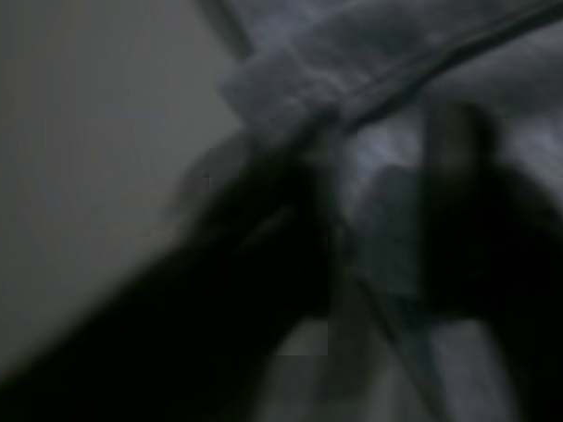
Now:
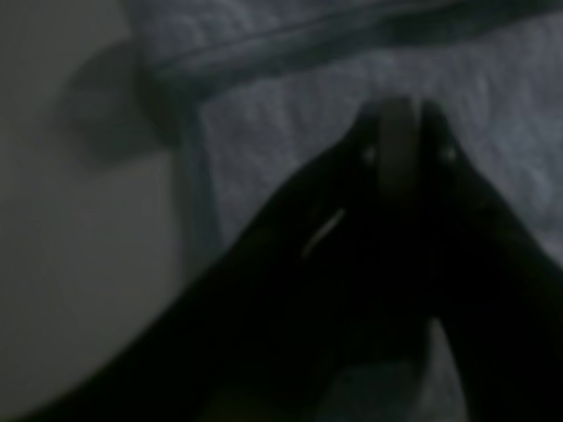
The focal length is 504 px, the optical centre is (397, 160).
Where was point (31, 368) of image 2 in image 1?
out of view
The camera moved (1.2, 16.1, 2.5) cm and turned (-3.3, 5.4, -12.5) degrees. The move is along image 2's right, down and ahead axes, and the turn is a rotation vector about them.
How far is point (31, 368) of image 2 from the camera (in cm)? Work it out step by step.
In image 1: out of view, so can't triangulate
Depth ≈ 15.8 cm
